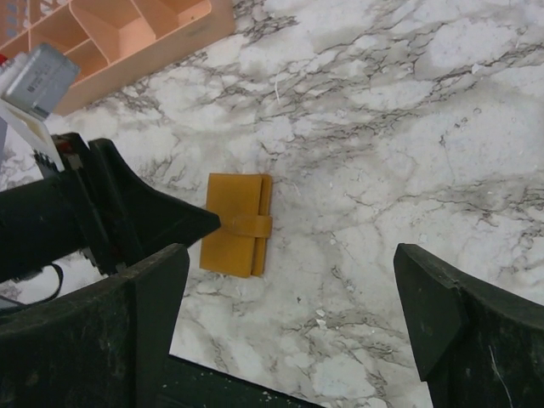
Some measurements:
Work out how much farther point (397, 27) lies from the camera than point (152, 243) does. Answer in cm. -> approximately 4.7 cm
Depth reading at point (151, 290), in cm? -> approximately 11.6 cm
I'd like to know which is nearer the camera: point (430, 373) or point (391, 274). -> point (430, 373)
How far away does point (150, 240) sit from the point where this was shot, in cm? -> approximately 28.3 cm
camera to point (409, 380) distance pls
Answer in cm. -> approximately 29.5 cm
